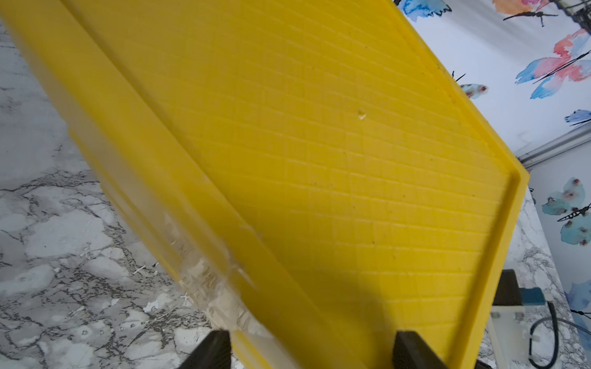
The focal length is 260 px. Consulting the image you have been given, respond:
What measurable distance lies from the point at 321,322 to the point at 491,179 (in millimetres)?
143

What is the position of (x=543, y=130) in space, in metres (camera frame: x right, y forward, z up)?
(0.573, 0.583, 0.116)

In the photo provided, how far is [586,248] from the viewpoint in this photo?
1.798ft

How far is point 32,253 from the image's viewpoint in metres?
0.239

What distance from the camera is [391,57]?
0.523 feet

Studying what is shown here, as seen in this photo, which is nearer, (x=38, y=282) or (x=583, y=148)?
(x=38, y=282)

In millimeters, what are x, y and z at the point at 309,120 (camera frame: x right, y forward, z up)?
(7, 121, 27)

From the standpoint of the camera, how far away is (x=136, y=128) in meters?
0.083

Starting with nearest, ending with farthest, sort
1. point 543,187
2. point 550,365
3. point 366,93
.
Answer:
1. point 366,93
2. point 550,365
3. point 543,187

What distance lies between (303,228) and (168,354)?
0.230 metres

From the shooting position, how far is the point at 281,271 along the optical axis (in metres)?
0.081

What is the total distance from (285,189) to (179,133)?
4.2 centimetres

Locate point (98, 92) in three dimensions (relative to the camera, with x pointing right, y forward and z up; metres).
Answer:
(-0.058, 0.083, 0.025)

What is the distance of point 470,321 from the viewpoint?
0.357ft

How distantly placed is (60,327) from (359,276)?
0.868 ft

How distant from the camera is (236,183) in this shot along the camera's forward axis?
0.096 meters

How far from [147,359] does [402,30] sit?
1.051ft

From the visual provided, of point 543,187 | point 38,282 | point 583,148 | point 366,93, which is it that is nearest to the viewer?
point 366,93

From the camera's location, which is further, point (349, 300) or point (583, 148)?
point (583, 148)

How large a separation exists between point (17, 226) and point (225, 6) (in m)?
0.261

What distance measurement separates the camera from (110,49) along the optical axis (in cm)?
9.7

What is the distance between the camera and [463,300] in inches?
4.50

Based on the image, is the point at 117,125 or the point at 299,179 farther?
the point at 299,179
